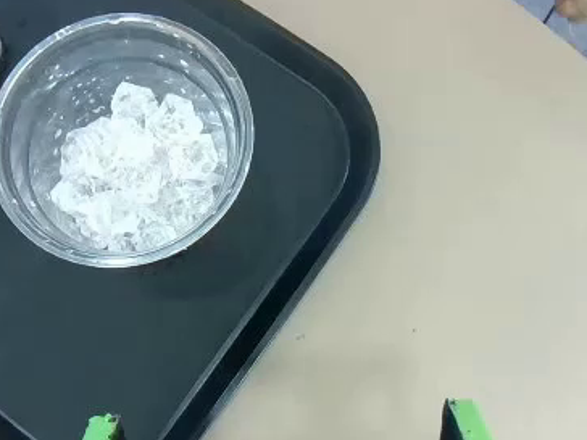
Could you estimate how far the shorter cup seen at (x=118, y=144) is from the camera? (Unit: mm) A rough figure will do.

296 mm

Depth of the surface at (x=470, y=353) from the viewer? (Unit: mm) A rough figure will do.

286 mm

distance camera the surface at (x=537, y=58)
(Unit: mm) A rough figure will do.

322 mm

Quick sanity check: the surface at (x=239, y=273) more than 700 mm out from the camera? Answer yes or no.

no

